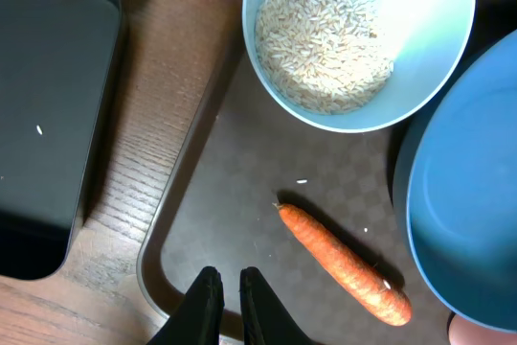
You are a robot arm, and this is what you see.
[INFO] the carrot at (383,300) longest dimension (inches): 4.9
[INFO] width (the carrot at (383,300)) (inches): 0.9
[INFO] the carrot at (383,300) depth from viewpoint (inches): 8.6
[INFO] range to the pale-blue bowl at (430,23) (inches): 6.9
